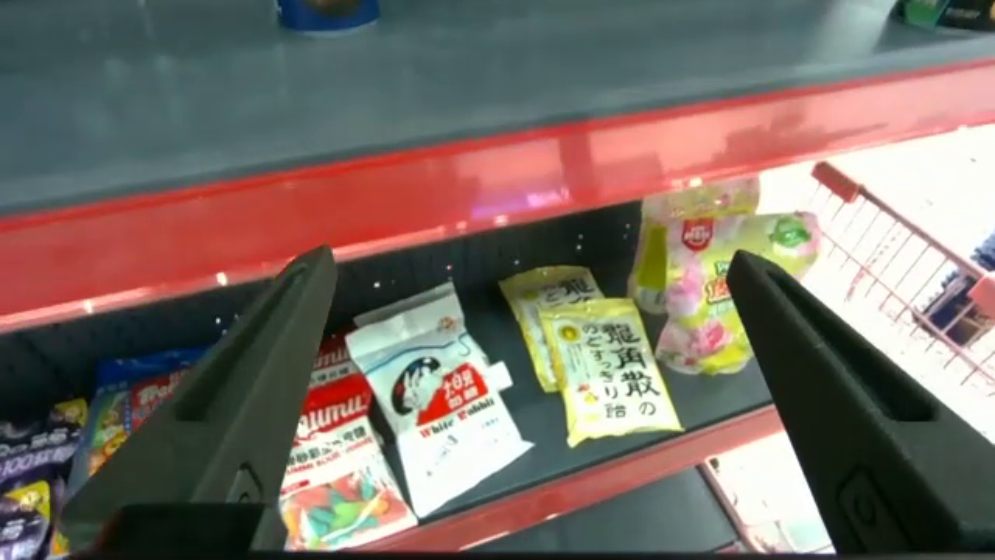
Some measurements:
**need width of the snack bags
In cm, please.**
12.4 centimetres

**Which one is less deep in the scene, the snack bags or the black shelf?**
the black shelf

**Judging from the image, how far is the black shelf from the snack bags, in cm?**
43.0 centimetres

